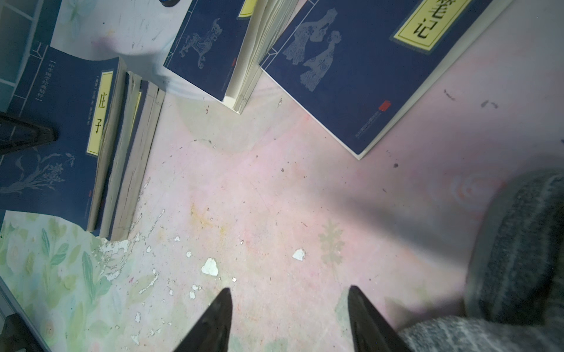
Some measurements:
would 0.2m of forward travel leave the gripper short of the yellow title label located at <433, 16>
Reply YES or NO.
NO
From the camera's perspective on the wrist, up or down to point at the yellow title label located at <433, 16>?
up
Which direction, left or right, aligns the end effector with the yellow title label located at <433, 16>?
right
